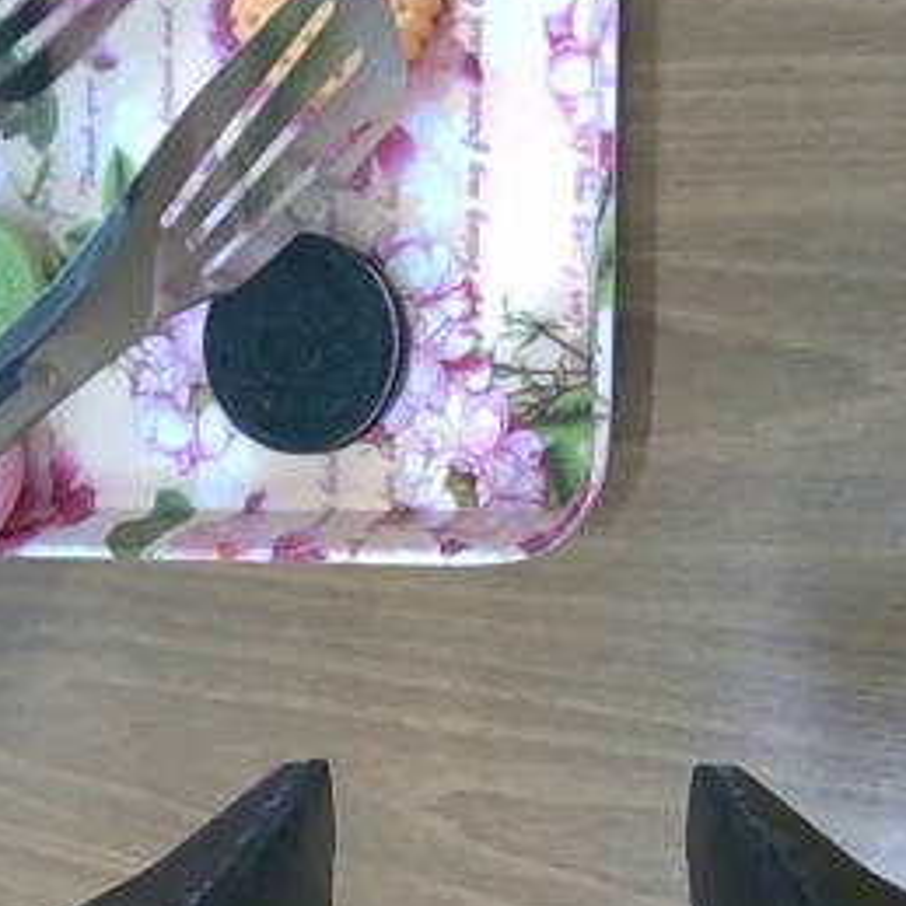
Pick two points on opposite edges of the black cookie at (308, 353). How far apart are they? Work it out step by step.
Actual size: about 4.6 cm
Endpoints: (225, 416), (393, 290)
Size in the image = sqrt((393 - 225)^2 + (416 - 290)^2) = 210 px
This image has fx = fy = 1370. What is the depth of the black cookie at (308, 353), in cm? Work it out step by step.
Distance = focal length * actual size / size in the image = 1370 * 4.6 / 210 = 30.0 cm
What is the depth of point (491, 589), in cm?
28.9
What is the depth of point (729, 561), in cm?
26.6
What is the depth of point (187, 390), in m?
0.315
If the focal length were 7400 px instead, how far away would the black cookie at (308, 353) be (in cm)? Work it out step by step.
Distance = focal length * actual size / size in the image = 7400 * 4.6 / 210 = 162.1 cm
